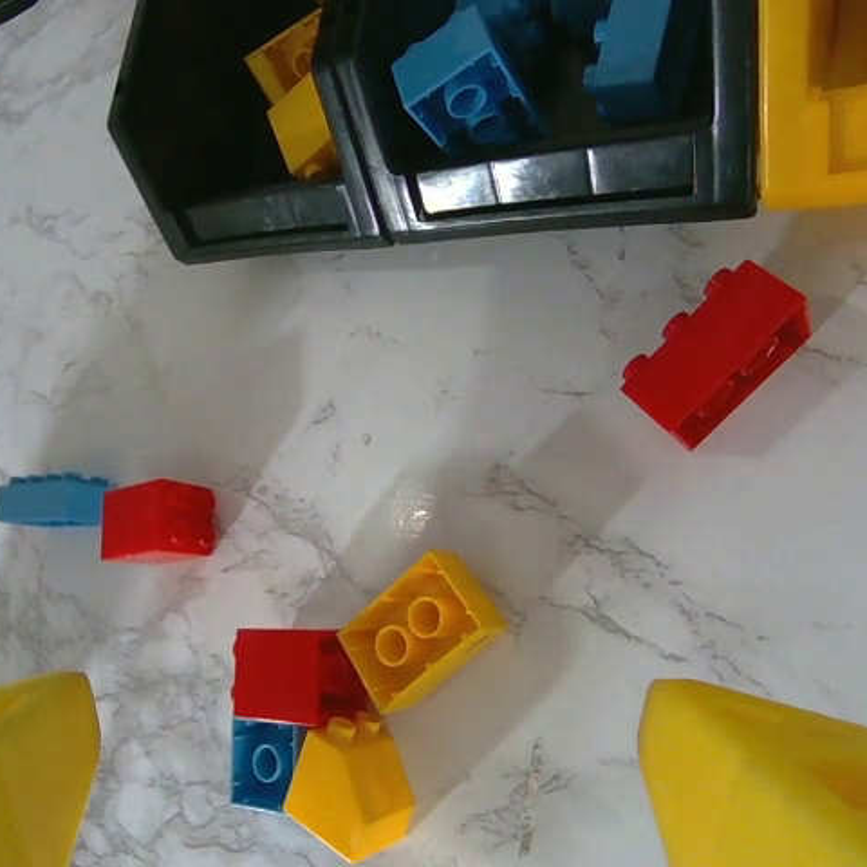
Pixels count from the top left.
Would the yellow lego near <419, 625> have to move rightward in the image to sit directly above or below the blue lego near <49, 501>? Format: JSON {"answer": "no"}
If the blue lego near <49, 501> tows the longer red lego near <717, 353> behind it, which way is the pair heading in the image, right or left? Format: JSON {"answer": "left"}
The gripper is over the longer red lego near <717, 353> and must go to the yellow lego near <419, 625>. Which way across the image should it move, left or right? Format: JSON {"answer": "left"}
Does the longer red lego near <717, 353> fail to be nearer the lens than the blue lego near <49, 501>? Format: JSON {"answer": "no"}
